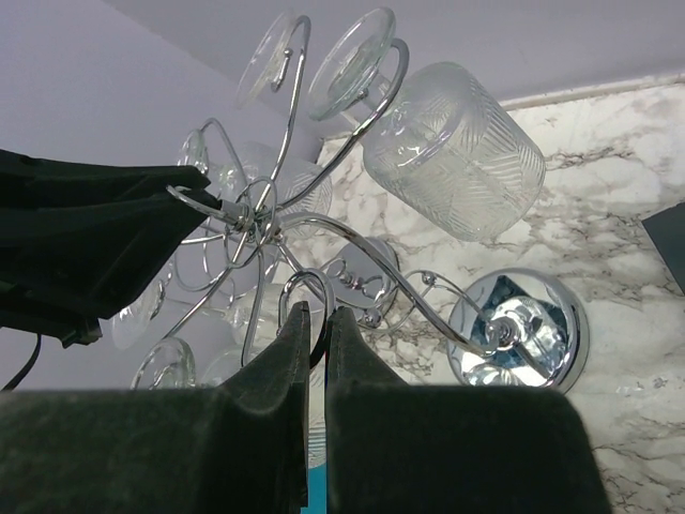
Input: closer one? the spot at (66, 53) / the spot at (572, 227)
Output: the spot at (572, 227)
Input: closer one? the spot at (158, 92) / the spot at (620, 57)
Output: the spot at (620, 57)
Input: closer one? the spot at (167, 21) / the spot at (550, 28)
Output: the spot at (550, 28)
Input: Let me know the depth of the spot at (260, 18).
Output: 0.586 m
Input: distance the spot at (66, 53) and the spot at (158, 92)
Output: 0.138 m
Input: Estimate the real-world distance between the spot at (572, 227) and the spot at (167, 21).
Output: 0.675 m
